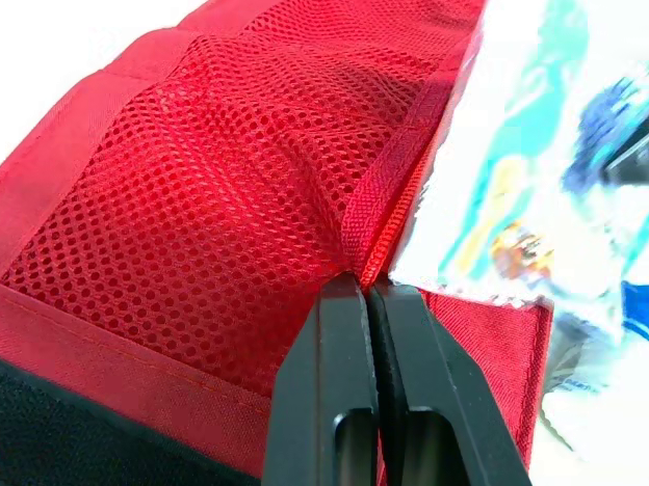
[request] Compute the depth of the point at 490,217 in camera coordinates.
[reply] Roughly 10.2cm from the viewpoint.
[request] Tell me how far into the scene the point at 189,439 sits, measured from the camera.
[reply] It's roughly 9.3cm from the lens.
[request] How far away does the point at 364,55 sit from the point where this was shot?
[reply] Close to 15.0cm.
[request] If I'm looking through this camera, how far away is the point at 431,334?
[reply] Maybe 6.9cm.
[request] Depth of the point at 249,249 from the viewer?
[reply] About 10.8cm.
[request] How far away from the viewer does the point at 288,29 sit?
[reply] Maybe 16.8cm.
